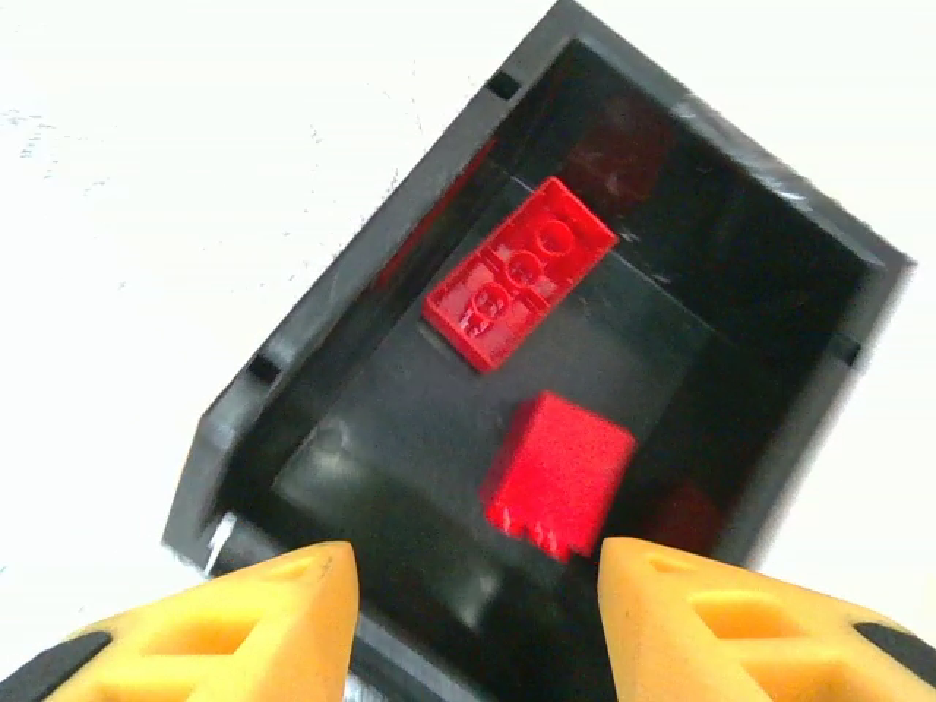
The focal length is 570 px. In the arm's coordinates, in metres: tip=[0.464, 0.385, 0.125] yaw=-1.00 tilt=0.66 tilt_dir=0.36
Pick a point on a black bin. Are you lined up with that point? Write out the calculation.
Black bin: at (367, 440)
Going straight down, the gripper lands at: (427, 518)
Error right in the picture ≈ -0.021 m
Error up in the picture ≈ 0.027 m
Picture right, in the arm's axes = (cos(yaw), sin(yaw)) = (cos(-1.00), sin(-1.00)) = (0.540, -0.841)
Picture up, in the arm's axes = (-sin(yaw), cos(yaw)) = (0.841, 0.540)
Move = error right × picture right + error up × picture up = -0.021 × (0.540, -0.841) + 0.027 × (0.841, 0.540) = (0.011, 0.032) m
Goal = tip + move = (0.464, 0.385) + (0.011, 0.032) = (0.475, 0.417) m
Length of the move = √(0.011² + 0.032²) = 0.034 m
Lined up (within 0.02 m)? 0.034 ≥ 0.02, so no
